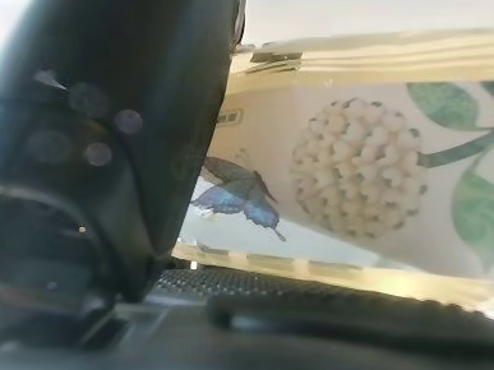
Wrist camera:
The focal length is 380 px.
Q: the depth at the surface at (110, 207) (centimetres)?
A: 5 centimetres
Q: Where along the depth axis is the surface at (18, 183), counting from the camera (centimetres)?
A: 4 centimetres
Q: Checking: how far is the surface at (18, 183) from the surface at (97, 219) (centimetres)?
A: 1 centimetre
